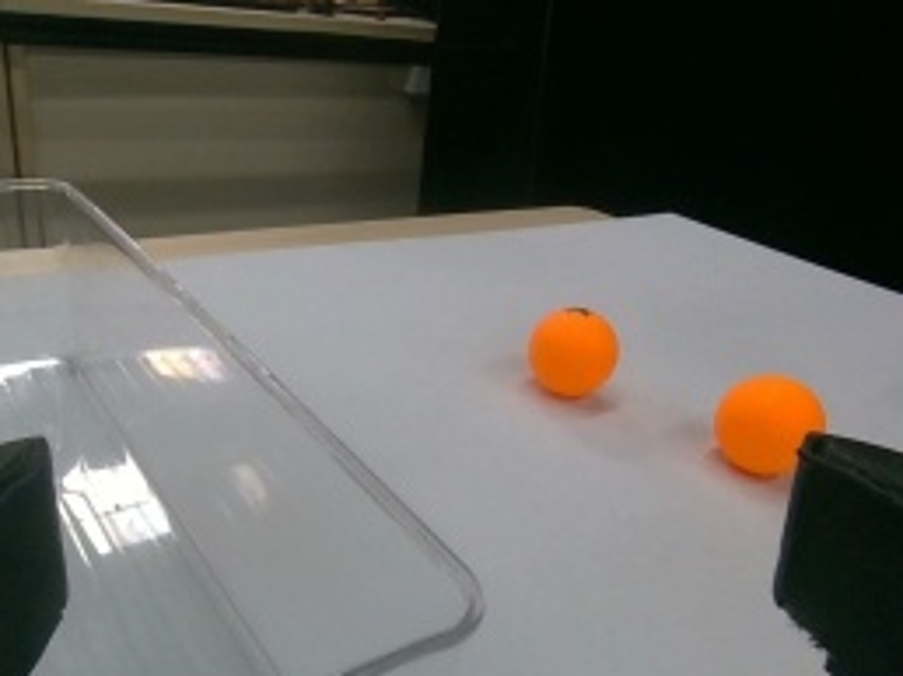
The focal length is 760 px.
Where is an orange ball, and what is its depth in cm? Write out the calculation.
Position in the image: (768, 415)
Edge pixels: (729, 460), (803, 386)
Size in pixels = sqrt((803 - 729)^2 + (460 - 386)^2) = 105 px
Actual size ≈ 4.0 cm
Depth = focal length * actual size / size in pixels = 760 * 4.0 / 105 = 29.0 cm
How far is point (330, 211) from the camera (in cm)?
183.6
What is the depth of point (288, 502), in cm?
17.0
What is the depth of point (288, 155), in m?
1.706
